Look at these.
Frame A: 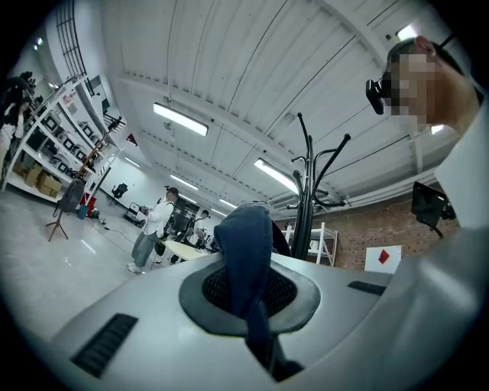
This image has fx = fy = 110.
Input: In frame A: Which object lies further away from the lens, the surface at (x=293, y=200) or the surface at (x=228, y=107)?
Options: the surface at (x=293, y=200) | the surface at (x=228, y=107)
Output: the surface at (x=293, y=200)
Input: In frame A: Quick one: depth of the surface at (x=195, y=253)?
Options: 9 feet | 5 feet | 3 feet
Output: 5 feet
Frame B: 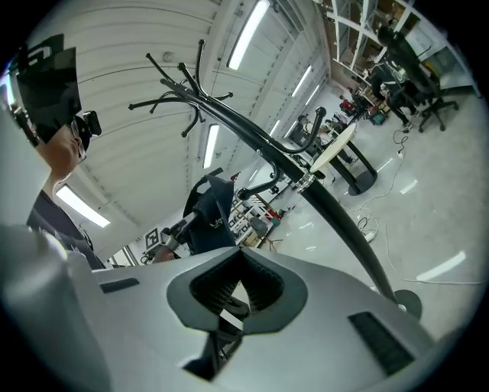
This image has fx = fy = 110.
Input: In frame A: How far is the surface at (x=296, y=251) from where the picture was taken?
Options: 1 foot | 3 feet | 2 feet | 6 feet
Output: 1 foot
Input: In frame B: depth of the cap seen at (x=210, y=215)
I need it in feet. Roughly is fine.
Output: 1 foot
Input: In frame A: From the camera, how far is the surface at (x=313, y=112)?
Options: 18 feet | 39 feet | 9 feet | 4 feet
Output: 4 feet
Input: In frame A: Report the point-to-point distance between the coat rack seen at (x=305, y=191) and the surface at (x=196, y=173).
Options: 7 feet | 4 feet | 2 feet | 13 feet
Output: 13 feet
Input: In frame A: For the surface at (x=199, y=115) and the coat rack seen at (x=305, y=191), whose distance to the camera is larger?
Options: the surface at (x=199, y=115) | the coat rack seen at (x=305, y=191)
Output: the surface at (x=199, y=115)
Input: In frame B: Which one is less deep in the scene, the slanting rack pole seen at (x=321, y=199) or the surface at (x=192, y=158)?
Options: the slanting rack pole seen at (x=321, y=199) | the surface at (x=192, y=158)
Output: the slanting rack pole seen at (x=321, y=199)
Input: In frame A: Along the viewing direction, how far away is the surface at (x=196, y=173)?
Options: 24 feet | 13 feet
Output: 13 feet
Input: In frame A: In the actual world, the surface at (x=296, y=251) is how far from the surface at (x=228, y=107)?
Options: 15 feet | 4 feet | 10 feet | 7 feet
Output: 7 feet
